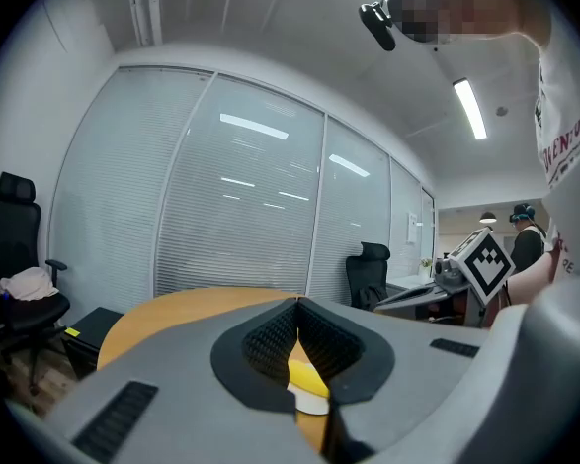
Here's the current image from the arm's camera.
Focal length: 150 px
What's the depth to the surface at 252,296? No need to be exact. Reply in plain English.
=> The surface at 252,296 sits 33 in from the camera.
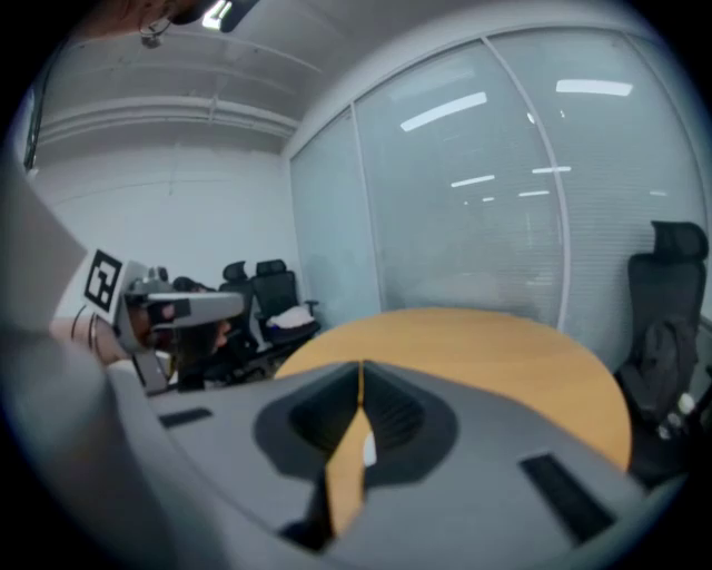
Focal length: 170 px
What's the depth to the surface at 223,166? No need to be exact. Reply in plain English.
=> The surface at 223,166 sits 55 in from the camera.
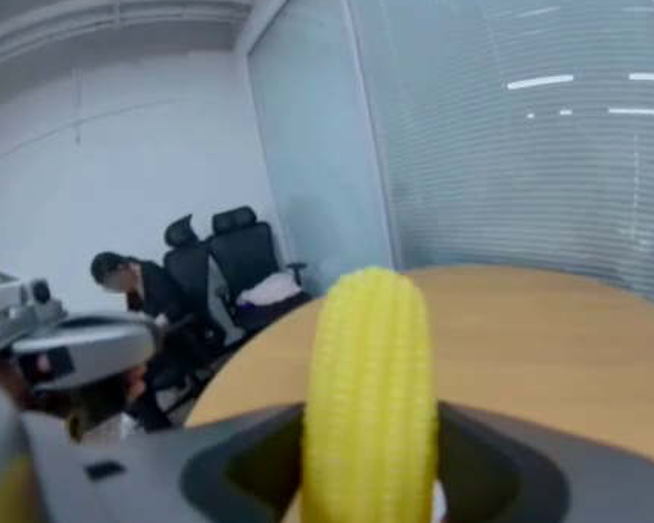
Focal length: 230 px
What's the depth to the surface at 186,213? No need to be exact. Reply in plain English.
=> The surface at 186,213 sits 67 in from the camera.
